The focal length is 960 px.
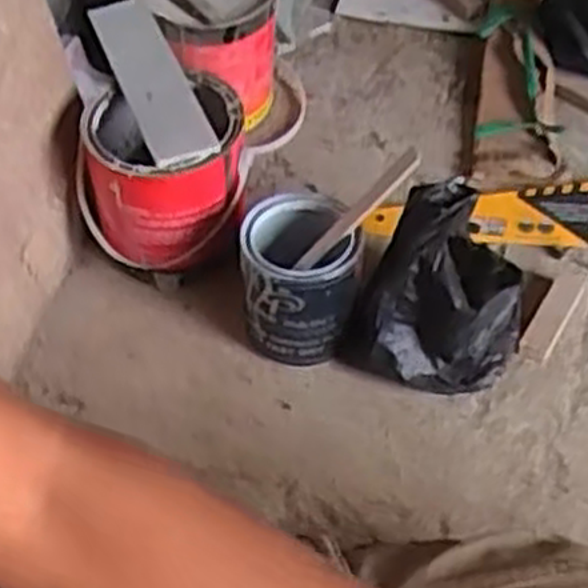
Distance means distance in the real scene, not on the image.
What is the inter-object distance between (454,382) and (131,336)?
0.31 m

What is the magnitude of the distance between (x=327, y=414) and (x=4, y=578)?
53.2 centimetres

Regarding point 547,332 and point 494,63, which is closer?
point 547,332

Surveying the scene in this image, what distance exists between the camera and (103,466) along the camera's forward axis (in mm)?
363

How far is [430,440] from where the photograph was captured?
86.0 centimetres

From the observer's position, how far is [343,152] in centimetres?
110.4

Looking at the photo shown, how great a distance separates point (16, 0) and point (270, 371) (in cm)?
39.6

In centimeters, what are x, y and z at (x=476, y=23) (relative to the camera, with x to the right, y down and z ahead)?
(21.6, -32.1, 121.3)

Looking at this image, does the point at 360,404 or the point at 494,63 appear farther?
the point at 494,63

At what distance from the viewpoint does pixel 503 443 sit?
33.90 inches

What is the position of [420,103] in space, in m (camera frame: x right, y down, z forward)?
(0.145, -0.219, 1.163)

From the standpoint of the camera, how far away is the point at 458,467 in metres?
0.84

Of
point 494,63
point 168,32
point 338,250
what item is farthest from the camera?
point 494,63

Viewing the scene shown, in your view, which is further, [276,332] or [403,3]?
[403,3]

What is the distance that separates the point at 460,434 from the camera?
0.86 metres

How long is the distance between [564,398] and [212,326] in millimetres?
342

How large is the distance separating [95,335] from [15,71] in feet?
0.84

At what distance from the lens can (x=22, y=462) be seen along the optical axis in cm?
35.0

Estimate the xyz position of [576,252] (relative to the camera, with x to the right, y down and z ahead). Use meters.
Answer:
(0.283, -0.039, 1.007)

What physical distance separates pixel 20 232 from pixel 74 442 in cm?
55.7

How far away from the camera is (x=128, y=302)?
3.180 ft

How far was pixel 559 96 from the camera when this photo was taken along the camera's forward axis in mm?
1146

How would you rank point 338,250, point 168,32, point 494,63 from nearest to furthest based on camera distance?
point 338,250 < point 168,32 < point 494,63
